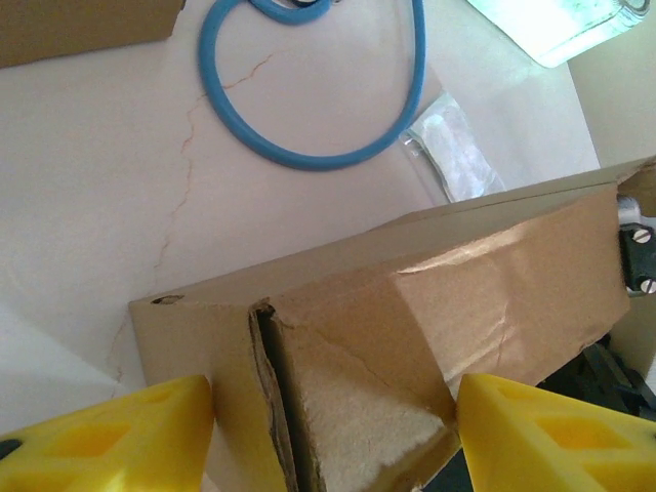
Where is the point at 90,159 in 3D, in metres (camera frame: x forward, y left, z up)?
(0.189, 0.112, 0.041)

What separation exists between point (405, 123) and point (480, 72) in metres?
0.133

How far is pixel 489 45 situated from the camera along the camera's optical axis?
391 millimetres

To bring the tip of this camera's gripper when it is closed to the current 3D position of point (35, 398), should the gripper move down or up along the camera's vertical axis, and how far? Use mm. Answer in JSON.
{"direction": "down", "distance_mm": 29}

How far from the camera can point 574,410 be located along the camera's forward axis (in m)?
0.071

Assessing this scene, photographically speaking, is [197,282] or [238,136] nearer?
[197,282]

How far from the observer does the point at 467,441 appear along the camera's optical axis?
88 mm

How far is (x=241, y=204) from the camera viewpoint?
0.228 metres

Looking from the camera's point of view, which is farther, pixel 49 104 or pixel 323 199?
pixel 323 199

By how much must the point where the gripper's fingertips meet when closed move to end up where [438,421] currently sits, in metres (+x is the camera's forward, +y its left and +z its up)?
(0.004, -0.025, -0.008)

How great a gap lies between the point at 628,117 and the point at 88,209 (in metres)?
0.604

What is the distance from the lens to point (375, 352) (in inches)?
3.44

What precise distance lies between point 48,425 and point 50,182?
0.479ft

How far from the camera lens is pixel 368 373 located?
0.086 metres

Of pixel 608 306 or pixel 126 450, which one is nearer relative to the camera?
pixel 126 450

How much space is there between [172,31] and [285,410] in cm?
21.9

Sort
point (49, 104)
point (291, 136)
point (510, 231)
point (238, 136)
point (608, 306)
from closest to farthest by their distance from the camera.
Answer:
point (510, 231), point (608, 306), point (49, 104), point (238, 136), point (291, 136)

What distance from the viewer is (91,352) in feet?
0.588

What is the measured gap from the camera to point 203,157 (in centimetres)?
21.9

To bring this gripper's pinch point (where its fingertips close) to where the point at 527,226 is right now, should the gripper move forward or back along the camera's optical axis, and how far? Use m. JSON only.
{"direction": "forward", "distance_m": 0.027}

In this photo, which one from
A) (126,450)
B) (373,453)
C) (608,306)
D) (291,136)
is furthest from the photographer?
(291,136)

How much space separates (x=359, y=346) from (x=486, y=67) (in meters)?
0.383

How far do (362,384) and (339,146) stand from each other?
8.29 inches

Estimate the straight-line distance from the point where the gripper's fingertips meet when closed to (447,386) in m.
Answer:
0.029

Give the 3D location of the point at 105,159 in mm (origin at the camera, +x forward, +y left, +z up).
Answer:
(192, 107, 41)

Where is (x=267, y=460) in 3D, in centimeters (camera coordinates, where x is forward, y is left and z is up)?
(8.2, 1.3, -4.4)

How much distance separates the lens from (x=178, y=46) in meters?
0.219
